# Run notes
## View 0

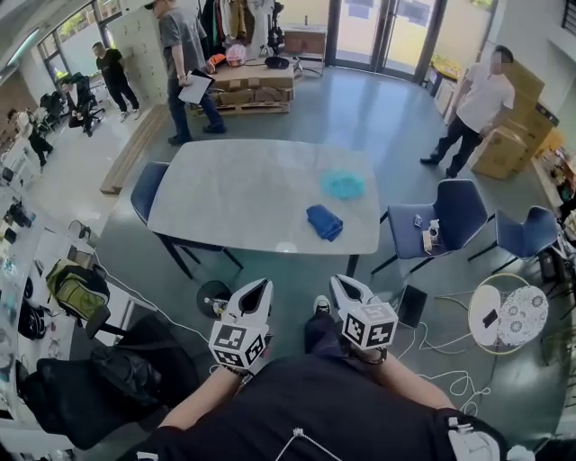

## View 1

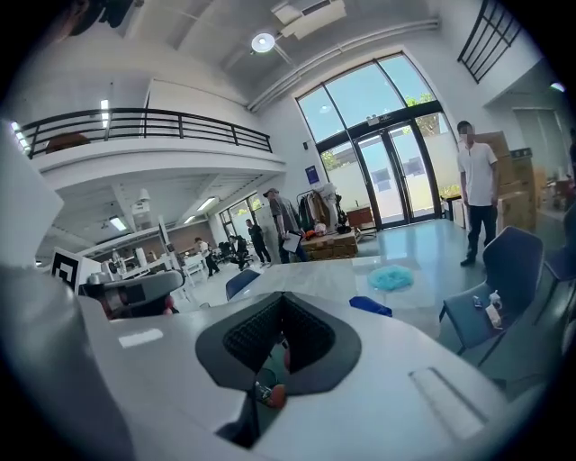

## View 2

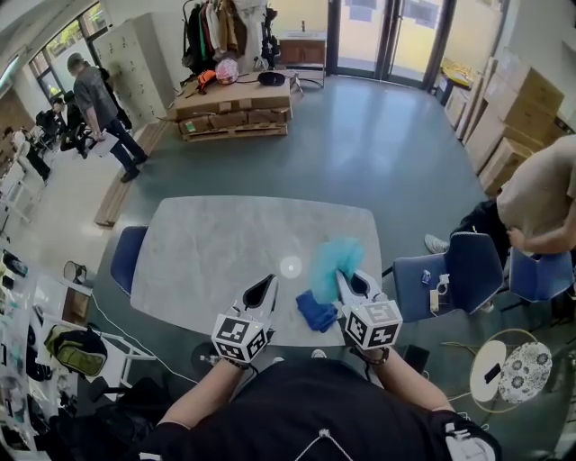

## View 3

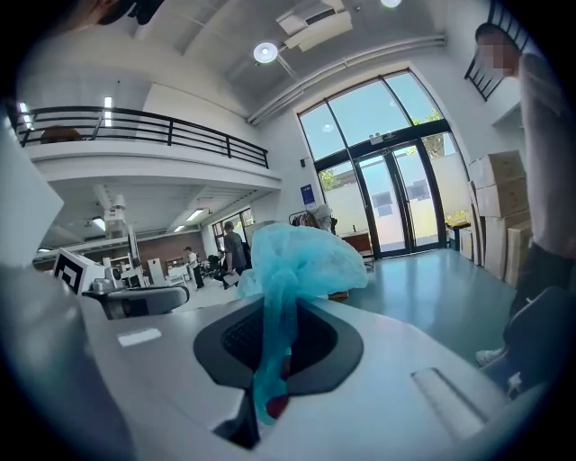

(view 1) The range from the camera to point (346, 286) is sixty-four centimetres.
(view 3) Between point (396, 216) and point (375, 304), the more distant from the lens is point (396, 216).
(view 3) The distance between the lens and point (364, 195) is two hundred seventy-five centimetres.
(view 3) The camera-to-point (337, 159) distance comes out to two hundred ninety-three centimetres.
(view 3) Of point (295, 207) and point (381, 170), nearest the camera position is point (381, 170).
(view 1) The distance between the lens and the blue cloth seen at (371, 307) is forty-one centimetres.
